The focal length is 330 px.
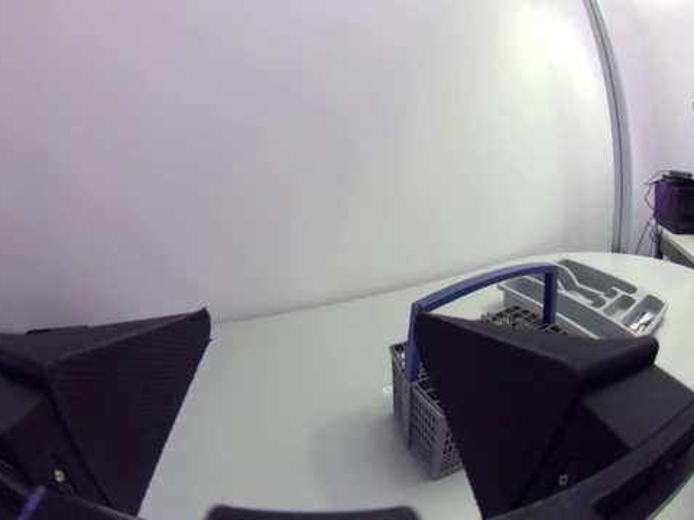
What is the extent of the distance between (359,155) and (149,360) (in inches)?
29.84

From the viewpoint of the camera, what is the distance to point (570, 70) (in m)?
0.898

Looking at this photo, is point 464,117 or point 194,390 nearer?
point 194,390

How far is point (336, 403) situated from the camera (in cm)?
47.5

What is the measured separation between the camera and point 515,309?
44.2cm

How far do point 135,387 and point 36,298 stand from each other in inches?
38.93

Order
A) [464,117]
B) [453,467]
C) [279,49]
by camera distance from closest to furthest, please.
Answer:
[453,467] < [279,49] < [464,117]

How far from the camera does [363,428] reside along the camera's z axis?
418 millimetres

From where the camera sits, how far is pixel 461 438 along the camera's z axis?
0.077 metres

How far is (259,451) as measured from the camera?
38.1 centimetres

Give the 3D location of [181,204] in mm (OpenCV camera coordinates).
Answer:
(-381, -125, 680)

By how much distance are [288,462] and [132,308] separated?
1.972 ft

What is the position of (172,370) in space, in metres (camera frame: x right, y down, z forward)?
(-0.045, 0.031, 0.075)

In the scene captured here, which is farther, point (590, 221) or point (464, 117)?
point (590, 221)

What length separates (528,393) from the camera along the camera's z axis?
5.4cm

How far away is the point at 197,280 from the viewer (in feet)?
2.419

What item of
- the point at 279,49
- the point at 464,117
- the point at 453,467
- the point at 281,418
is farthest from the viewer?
the point at 464,117

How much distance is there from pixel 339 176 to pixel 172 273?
0.470 meters

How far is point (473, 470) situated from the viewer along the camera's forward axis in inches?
2.77

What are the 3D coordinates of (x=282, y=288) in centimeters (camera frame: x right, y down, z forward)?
(-15.9, 7.1, 80.3)

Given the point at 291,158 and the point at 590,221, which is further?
the point at 590,221

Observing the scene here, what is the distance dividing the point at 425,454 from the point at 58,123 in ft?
3.285

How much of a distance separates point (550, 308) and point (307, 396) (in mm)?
386
